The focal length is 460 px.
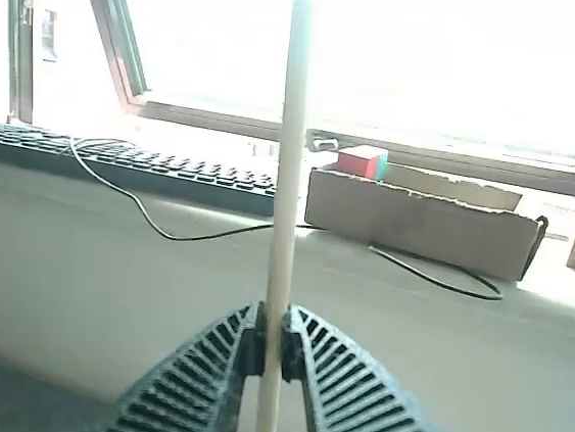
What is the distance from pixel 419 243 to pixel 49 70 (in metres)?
0.684

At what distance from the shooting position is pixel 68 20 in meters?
0.773

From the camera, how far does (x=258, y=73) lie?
81.6 cm

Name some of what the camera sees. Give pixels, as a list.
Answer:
- single wooden chopstick [289,164]

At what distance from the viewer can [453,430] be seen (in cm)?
41.3

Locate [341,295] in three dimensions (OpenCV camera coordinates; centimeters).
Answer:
(5.0, 7.4, 42.1)

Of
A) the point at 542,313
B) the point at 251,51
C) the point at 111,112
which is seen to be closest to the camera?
the point at 542,313

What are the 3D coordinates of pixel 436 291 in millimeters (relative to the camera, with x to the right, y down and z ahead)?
(121, 61, 367)

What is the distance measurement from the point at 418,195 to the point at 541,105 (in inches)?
16.74

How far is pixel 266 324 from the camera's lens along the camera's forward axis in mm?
125

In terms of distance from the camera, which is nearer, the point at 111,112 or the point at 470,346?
the point at 470,346

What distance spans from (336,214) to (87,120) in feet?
2.089

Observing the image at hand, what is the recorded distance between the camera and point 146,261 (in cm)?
49.8

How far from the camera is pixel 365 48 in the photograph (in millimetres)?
712

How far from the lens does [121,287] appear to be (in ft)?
1.705

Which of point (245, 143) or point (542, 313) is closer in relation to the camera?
point (542, 313)

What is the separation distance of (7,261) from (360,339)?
0.442 metres

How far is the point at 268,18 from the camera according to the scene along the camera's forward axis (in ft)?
2.455
